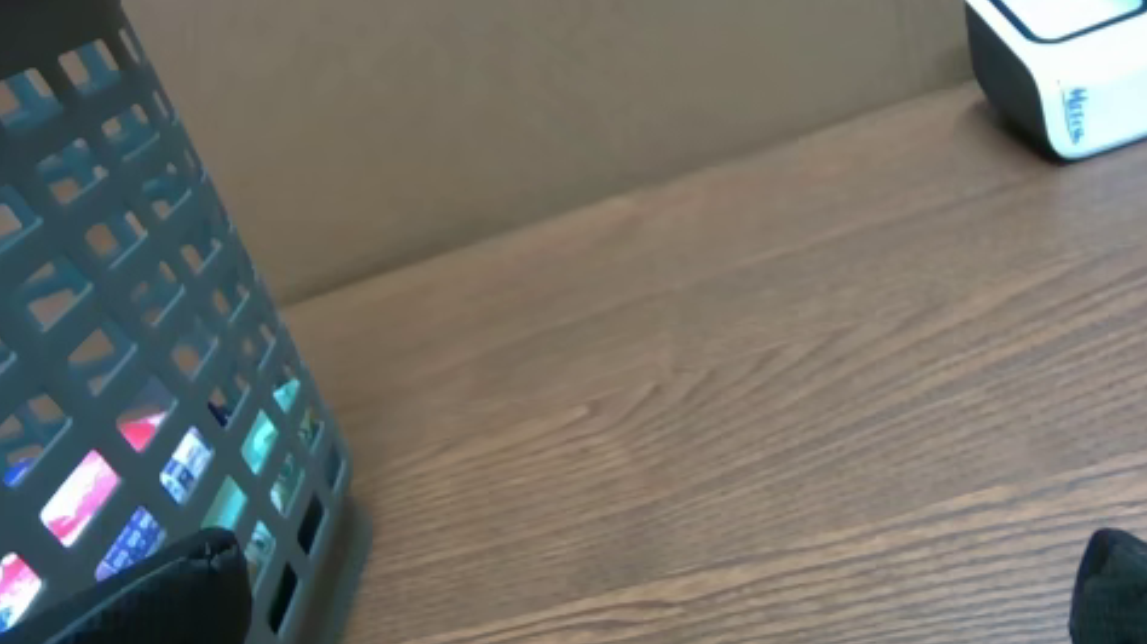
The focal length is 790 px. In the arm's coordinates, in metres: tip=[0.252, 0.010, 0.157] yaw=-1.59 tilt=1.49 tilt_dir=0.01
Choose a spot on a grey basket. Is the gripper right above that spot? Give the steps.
Grey basket: at (102, 417)
Going straight down, the gripper lands: below the image
Offset right in the image ≈ -0.178 m
Offset up in the image ≈ 0.117 m
Image right, in the arm's axes = (cos(yaw), sin(yaw)) = (cos(-1.59), sin(-1.59)) = (-0.019, -1.000)
Image up, in the arm's axes = (-sin(yaw), cos(yaw)) = (1.000, -0.019)
Move = offset right × image right + offset up × image up = -0.178 × (-0.019, -1.000) + 0.117 × (1.000, -0.019) = (0.120, 0.176) m
New position = tip + move = (0.252, 0.010) + (0.120, 0.176) = (0.372, 0.186) m
Length of the move = √(0.120² + 0.176²) = 0.213 m
Lined up (within 0.02 m)? 0.213 ≥ 0.02, so no
